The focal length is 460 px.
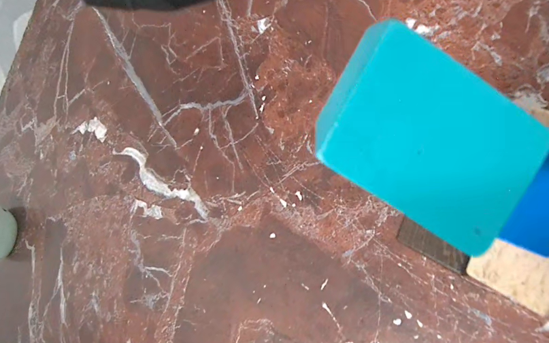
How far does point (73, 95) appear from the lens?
45.5cm

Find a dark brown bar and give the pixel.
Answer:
(433,243)

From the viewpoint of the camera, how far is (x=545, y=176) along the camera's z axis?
110 mm

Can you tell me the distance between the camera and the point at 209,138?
31.1cm

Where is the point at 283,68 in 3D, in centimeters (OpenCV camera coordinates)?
(0.7, -5.8, 27.6)

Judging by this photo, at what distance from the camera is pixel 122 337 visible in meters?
0.338

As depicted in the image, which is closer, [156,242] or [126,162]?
[156,242]

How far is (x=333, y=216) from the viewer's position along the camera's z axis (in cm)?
23.3

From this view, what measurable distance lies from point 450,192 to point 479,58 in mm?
126

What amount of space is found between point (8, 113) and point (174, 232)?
0.321 m

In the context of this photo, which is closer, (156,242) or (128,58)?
(156,242)

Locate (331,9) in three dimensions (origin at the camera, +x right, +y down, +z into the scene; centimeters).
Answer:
(3.3, -8.7, 25.6)

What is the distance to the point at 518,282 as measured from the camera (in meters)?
0.139

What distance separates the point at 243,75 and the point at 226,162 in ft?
0.173

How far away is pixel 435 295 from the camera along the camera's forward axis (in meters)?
0.189

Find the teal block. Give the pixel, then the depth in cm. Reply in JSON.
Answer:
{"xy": [433, 137], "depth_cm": 8.6}

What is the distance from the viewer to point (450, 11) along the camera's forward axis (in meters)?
0.202

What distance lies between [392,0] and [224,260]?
16.6cm

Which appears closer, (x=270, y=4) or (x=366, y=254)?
(x=366, y=254)

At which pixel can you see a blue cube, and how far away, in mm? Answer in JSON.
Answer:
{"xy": [548, 209], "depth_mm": 109}
